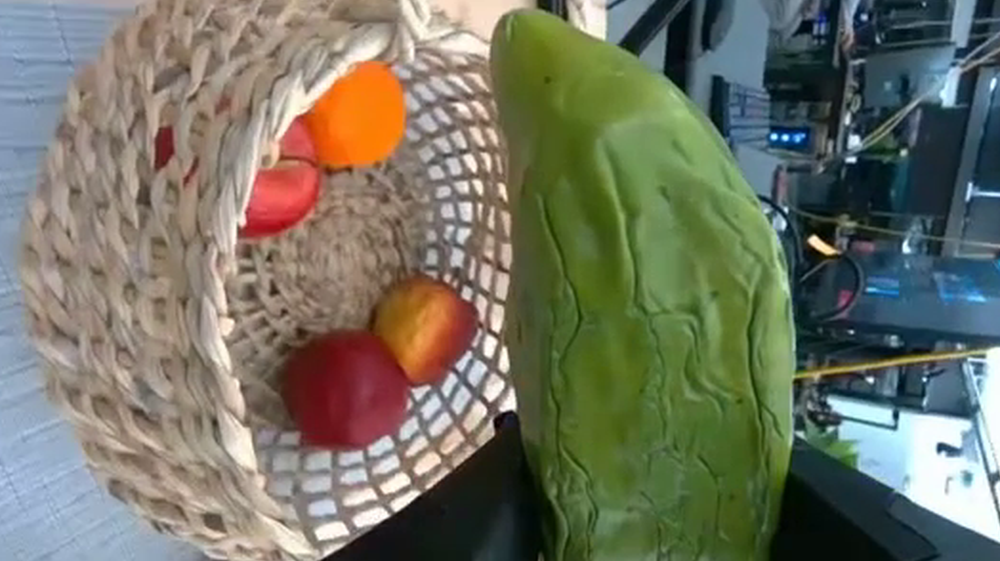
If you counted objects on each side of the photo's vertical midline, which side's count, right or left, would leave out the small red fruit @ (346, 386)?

right

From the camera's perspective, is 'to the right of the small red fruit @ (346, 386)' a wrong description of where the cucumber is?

no

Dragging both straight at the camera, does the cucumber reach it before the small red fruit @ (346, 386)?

yes

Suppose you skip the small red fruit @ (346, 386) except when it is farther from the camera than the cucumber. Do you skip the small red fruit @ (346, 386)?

no

